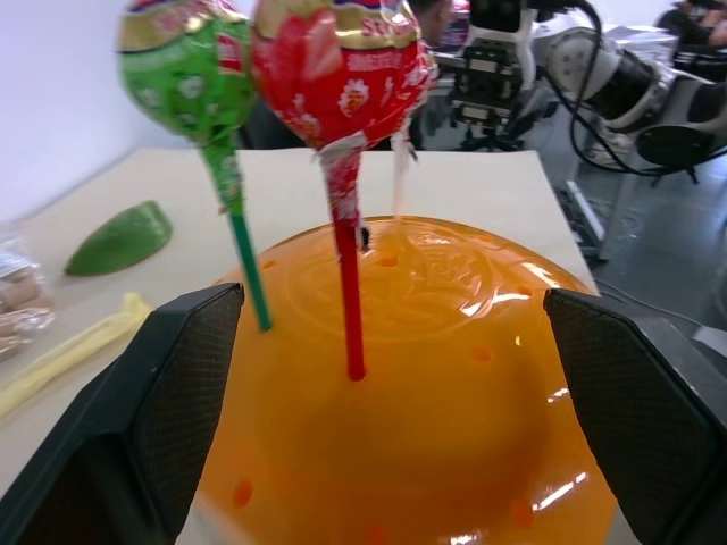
Prompt: Point (458, 351) is less than 240 mm from camera, true?
(a) Yes (b) No
Response: (a) Yes

Prompt: Checking: how far is point (417, 266) from my camera right now?
(a) 290 mm (b) 580 mm (c) 145 mm (d) 1159 mm
Response: (c) 145 mm

Prompt: Point (660, 157) and point (657, 344): which one is nearer to the camera?
(a) point (660, 157) (b) point (657, 344)
Response: (b) point (657, 344)

Prompt: Determine whether point (659, 329) is located at a distance greater than 30 mm from the camera.
(a) No (b) Yes
Response: (b) Yes

Prompt: Work out how far point (705, 375) is from the camera's viewpoint.
(a) 32 mm (b) 63 mm
Response: (b) 63 mm

Prompt: Checking: how far is point (170, 350) from my camera right now?
(a) 66 mm (b) 31 mm
Response: (a) 66 mm

